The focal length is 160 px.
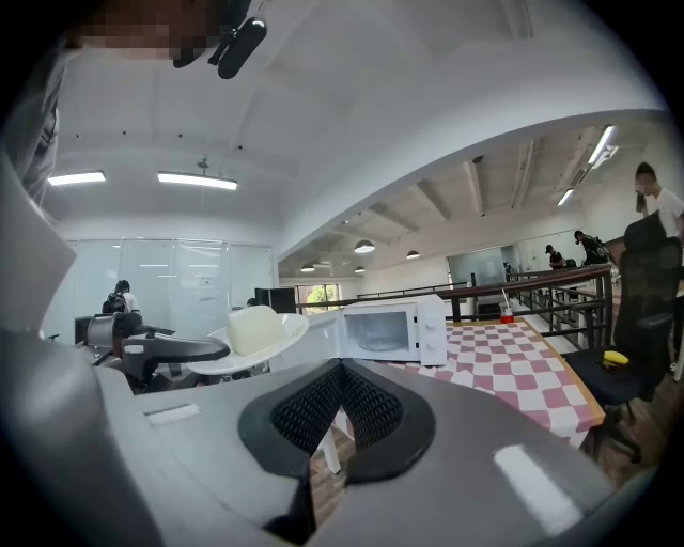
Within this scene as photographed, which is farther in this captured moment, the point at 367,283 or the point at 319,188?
the point at 367,283

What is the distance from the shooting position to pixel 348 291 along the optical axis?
594.6 centimetres

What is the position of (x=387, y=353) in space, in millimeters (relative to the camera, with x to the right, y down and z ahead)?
(195, 327, 646)

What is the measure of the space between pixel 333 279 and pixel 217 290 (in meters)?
3.875

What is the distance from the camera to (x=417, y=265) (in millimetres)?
5416

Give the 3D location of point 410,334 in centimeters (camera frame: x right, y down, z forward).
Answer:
(27.6, 23.2, 60.0)

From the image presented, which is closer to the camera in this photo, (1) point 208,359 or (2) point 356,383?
(2) point 356,383

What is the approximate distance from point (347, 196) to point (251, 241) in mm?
2478

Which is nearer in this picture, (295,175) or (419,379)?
(419,379)

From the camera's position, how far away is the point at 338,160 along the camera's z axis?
2.187 m

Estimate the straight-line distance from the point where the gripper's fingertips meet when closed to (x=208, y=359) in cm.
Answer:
13.2

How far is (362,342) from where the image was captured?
81.3 centimetres

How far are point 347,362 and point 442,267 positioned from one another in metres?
5.877

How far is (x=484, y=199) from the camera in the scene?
11.446ft

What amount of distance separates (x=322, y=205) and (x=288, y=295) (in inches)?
59.77

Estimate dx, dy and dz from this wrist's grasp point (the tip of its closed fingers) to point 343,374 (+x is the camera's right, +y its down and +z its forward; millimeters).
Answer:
(8, 11, -10)

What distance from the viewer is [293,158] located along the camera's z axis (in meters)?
2.674

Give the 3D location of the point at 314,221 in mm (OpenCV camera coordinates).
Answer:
(-468, -949, 2656)

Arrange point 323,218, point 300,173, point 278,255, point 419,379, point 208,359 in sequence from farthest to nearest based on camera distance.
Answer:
point 278,255 > point 300,173 > point 323,218 > point 208,359 > point 419,379

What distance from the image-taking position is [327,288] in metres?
5.778

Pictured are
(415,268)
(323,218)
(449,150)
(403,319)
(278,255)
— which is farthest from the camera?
(415,268)

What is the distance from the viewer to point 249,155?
234.1cm

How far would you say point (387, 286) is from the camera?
19.146ft

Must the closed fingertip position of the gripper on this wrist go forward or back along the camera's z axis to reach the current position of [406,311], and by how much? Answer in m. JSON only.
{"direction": "forward", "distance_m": 0.506}

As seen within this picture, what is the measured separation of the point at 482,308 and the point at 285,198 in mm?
5952

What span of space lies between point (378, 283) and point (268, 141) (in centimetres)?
529.2

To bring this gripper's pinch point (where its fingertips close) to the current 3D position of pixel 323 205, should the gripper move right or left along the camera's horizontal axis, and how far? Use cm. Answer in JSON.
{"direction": "left", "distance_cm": 29.7}
